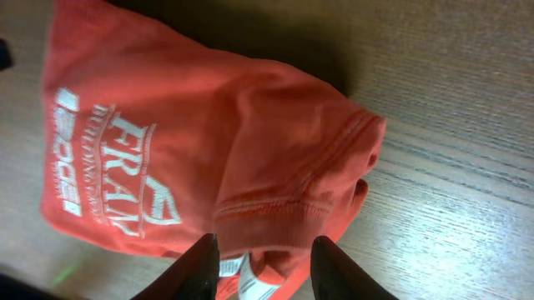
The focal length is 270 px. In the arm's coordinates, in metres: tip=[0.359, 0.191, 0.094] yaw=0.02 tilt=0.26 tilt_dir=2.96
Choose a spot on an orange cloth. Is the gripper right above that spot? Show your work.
Orange cloth: pixel (206, 142)
Where the gripper would land: (285, 191)
Error right in the image ≈ -0.052 m
Error up in the image ≈ 0.014 m
Image right, in the arm's axes = (cos(yaw), sin(yaw)) = (cos(0.02), sin(0.02)) = (1.000, 0.020)
Image up, in the arm's axes = (-sin(yaw), cos(yaw)) = (-0.020, 1.000)
Move = error right × image right + error up × image up = -0.052 × (1.000, 0.020) + 0.014 × (-0.020, 1.000) = (-0.052, 0.013) m
New position = tip + move = (0.359, 0.191) + (-0.052, 0.013) = (0.307, 0.204) m
Distance to move = √((-0.052)² + 0.013²) = 0.054 m
Lined up (within 0.02 m)? 0.054 ≥ 0.02, so no
